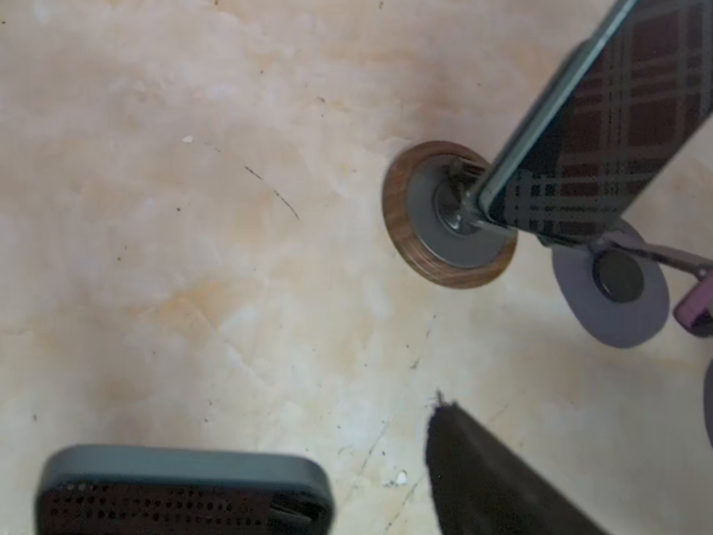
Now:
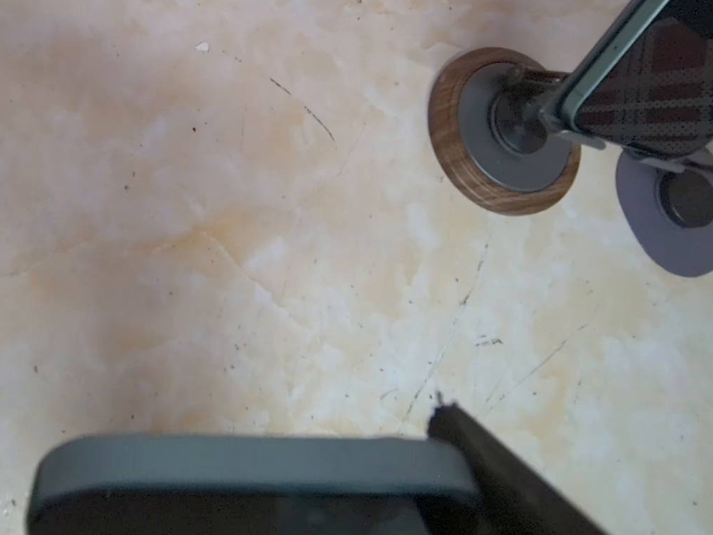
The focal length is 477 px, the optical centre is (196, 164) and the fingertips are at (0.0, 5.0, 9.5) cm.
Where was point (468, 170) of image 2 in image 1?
[416, 248]
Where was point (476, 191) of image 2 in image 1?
[424, 267]
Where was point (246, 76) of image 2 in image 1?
[224, 164]
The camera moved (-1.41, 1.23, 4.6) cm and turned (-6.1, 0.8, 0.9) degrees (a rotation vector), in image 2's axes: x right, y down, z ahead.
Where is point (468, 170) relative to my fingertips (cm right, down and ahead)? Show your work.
Match in image 1: (416, 248)
Lens distortion: small
Corrected for the turn = (416, 248) rotated by (6.1, -0.8, -0.9) degrees = (406, 193)
Parallax in x = 406 − 468 = -62 px
Pixels from centre = 406 − 196 = 210 px
Depth = (focal length × move right − pixels from centre × move ahead) / parallax = (477 × (-1.41) − 210 × 4.6) / (-62) = (-672.57 − 966) / (-62) = -1638.57 / (-62) = 26.4 cm
Right of the camera = (x − centre x) × depth / focal length = (468 − 196) × 26.4 / 477 = 15.1 cm
Down from the camera = (y − centre y) × depth / focal length = (170 − 164) × 26.4 / 477 = 0.3 cm
Offset = (right, down, depth) − fingertips = (15.1, 0.3, 26.4) − (0.0, 5.0, 9.5) = (15.1, -4.7, 16.9) cm
Between the fingers? no
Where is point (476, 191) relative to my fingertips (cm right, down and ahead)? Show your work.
Match in image 1: (424, 267)
Lens distortion: small
Corrected for the turn = (424, 267) rotated by (6.1, -0.8, -0.9) degrees = (413, 211)
Parallax in x = 413 − 476 = -63 px
Pixels from centre = 413 − 196 = 217 px
Depth = (focal length × move right − pixels from centre × move ahead) / parallax = (477 × (-1.41) − 217 × 4.6) / (-63) = (-672.57 − 998.2) / (-63) = -1670.77 / (-63) = 26.5 cm
Right of the camera = (x − centre x) × depth / focal length = (476 − 196) × 26.5 / 477 = 15.6 cm
Down from the camera = (y − centre y) × depth / focal length = (191 − 164) × 26.5 / 477 = 1.5 cm
Offset = (right, down, depth) − fingertips = (15.6, 1.5, 26.5) − (0.0, 5.0, 9.5) = (15.6, -3.5, 17.0) cm
Between the fingers? no
